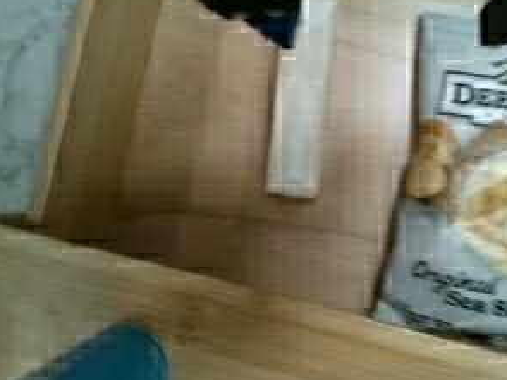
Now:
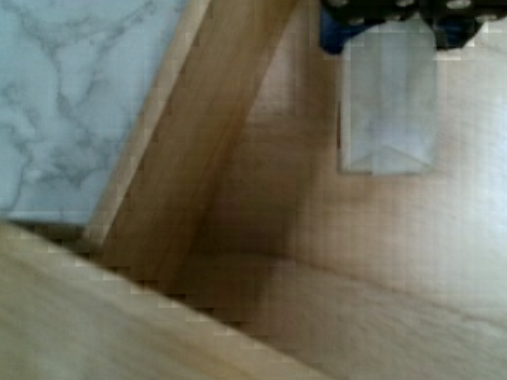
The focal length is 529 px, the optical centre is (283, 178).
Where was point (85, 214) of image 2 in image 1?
[23, 203]
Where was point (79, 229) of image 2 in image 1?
[23, 214]
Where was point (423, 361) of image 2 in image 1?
[295, 266]
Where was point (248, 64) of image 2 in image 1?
[130, 70]
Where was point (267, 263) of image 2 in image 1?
[173, 218]
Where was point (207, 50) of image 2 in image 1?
[92, 71]
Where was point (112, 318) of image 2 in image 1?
[58, 268]
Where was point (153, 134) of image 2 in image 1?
[63, 140]
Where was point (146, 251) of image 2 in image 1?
[76, 223]
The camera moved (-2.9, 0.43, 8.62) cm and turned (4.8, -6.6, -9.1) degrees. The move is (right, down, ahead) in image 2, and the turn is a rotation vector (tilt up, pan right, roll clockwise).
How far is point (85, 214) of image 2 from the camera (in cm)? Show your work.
In image 1: (23, 203)
Lens distortion: small
Corrected for the turn = (23, 203) rotated by (-4.8, 6.6, 9.1) degrees = (90, 210)
Parallax in x = 90 − 85 = 5 px, too small to triangulate
Depth by eye ≈ 31.2 cm
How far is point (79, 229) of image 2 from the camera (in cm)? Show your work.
In image 1: (23, 214)
Lens distortion: small
Corrected for the turn = (23, 214) rotated by (-4.8, 6.6, 9.1) degrees = (88, 221)
Parallax in x = 88 − 79 = 9 px, too small to triangulate
Depth by eye ≈ 20.8 cm
